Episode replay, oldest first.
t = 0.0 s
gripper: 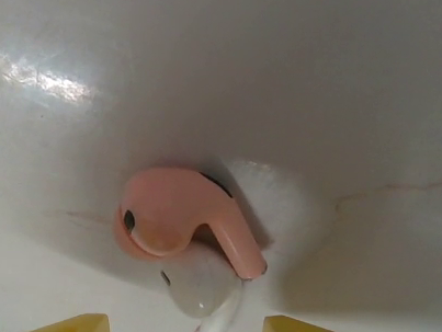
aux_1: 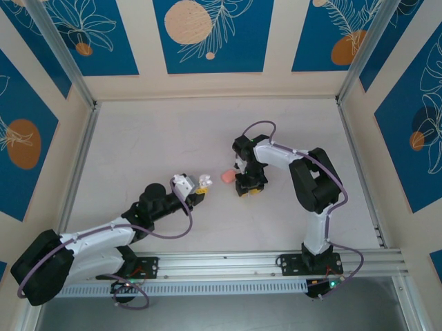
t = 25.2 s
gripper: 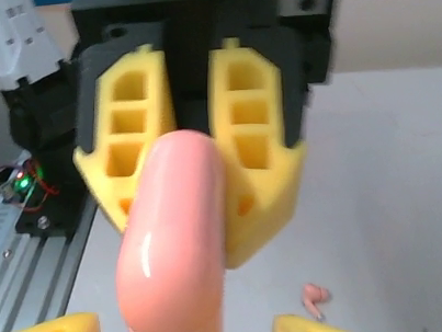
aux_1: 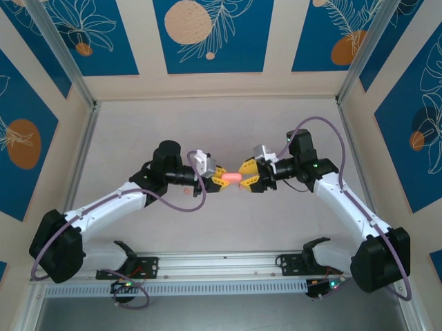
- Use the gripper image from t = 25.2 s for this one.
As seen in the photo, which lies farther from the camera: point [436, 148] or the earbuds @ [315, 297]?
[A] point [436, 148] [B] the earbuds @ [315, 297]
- A
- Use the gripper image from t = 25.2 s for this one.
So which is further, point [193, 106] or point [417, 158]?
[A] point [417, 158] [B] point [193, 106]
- A
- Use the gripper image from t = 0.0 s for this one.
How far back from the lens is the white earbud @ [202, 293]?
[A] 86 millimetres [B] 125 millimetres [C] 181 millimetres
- A
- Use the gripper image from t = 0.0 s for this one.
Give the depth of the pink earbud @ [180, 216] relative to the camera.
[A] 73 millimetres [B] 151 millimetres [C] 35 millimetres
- A
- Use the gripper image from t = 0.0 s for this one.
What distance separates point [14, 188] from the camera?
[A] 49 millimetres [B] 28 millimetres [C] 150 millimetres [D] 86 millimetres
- D
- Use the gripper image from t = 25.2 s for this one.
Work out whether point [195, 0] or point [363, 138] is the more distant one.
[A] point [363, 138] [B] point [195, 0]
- A
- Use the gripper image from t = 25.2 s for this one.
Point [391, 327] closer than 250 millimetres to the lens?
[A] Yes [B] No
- B
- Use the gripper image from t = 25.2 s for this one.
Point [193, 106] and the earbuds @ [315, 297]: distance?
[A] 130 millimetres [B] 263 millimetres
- B
